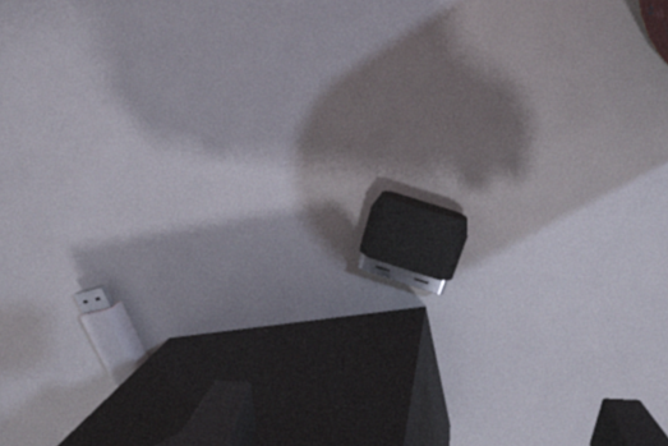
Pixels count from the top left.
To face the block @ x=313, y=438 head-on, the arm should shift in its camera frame down.
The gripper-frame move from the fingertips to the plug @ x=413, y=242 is 0.0 inches to the left, 0.2 inches up and 2.9 inches forward.
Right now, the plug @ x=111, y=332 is 6.1 inches from the gripper tips.
